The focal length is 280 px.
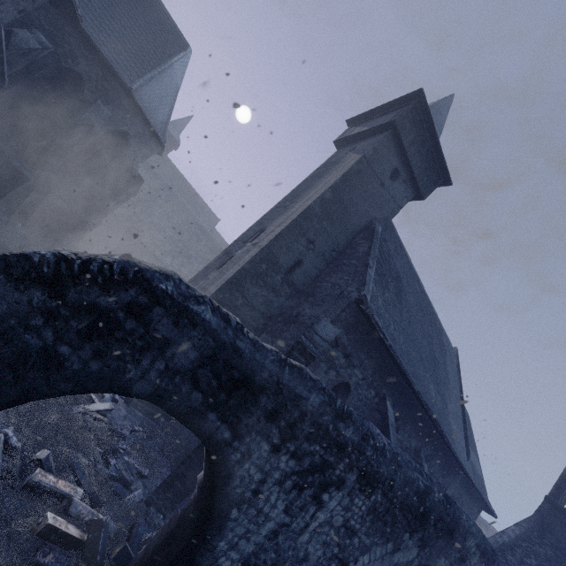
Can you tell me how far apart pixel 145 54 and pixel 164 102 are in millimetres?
1889

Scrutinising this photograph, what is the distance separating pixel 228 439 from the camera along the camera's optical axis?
3.41 meters

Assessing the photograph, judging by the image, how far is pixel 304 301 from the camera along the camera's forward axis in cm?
1042

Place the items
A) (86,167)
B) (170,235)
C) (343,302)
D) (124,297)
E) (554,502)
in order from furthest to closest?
1. (170,235)
2. (554,502)
3. (86,167)
4. (343,302)
5. (124,297)

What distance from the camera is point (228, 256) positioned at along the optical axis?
11.4 metres

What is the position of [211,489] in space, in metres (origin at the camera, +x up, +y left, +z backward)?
(-2.62, 0.90, -3.59)

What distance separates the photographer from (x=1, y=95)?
1045cm

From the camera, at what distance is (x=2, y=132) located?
10797 millimetres

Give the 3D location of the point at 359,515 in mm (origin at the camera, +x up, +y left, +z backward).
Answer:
(-3797, -1251, -4629)

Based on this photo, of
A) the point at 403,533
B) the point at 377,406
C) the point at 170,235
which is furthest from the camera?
the point at 170,235

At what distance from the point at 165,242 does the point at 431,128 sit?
2441 cm

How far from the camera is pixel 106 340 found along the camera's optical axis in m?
2.75

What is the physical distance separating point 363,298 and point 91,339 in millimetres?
7319

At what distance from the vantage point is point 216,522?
3.48m

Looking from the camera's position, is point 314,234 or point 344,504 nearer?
point 344,504

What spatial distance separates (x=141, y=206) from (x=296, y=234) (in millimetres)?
22823

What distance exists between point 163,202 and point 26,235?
19.7 meters

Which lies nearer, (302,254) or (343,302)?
(343,302)

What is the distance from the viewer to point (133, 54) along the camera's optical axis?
40.7ft

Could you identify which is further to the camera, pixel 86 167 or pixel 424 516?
pixel 86 167

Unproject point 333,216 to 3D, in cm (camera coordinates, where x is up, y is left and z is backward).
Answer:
(258, -196, -1093)

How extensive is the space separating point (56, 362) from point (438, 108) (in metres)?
17.5

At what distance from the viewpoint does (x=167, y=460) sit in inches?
316
